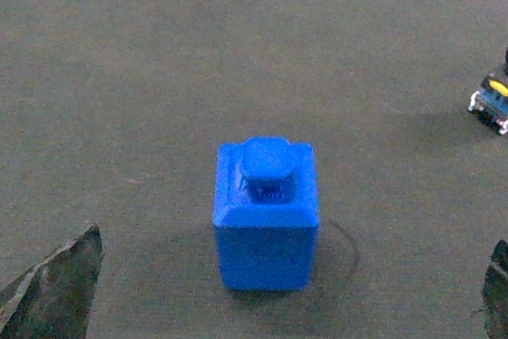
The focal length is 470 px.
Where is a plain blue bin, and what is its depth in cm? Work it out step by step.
Pixel: (264, 215)
Edges: (213, 213), (318, 213)
Size in pixels = 318 − 213 = 105 px
Real size ≈ 4.5 cm
Depth = focal length × real size / size in pixels = 470 × 4.5 / 105 = 20.1 cm
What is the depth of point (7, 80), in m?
0.368
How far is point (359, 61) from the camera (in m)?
0.378
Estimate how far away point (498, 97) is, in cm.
31.2
